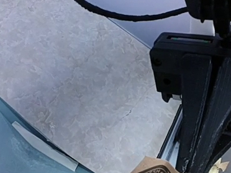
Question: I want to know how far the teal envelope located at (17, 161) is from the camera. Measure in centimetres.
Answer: 31

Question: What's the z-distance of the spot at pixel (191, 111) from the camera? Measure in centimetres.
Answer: 11

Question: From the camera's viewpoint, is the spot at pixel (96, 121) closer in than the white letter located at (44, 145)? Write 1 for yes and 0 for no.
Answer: 0

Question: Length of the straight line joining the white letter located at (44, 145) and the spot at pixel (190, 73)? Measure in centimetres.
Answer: 30

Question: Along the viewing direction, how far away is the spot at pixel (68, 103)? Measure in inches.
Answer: 16

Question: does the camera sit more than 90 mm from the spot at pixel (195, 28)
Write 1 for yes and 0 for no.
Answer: 1

